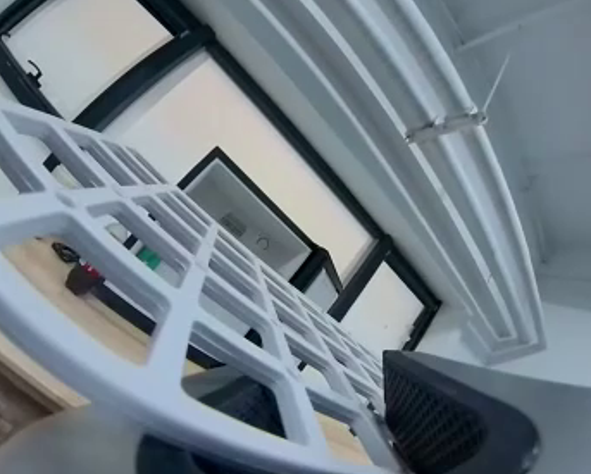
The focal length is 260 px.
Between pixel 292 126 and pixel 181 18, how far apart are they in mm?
854

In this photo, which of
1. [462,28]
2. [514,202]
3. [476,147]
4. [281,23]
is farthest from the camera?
[514,202]

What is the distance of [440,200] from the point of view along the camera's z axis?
1388 mm

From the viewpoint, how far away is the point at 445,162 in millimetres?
1104

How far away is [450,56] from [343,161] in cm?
113.1

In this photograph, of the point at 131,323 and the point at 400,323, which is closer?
the point at 131,323

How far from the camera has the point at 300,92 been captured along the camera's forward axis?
43.22 inches

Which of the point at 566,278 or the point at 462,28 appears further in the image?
the point at 566,278

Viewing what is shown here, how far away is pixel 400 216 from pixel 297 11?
3.974 feet

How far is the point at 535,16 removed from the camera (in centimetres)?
83.6

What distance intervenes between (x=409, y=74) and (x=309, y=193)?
2.775 feet

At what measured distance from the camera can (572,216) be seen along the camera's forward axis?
1788 mm

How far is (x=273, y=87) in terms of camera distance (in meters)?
1.21

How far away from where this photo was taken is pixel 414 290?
1.90m

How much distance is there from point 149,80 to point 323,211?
3.855 feet

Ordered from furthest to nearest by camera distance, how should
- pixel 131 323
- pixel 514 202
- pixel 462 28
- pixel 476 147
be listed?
pixel 514 202 > pixel 462 28 > pixel 476 147 > pixel 131 323

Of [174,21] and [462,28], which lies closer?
[174,21]

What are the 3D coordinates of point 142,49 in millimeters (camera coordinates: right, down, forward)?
(-804, -923, 1051)

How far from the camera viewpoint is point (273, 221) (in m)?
0.76

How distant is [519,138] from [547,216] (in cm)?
104.5

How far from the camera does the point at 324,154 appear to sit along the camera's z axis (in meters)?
1.43

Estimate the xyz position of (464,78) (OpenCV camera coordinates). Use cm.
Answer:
(117.6, -113.0, 141.7)

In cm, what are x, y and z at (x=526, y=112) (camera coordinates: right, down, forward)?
(185.4, -100.3, 148.5)
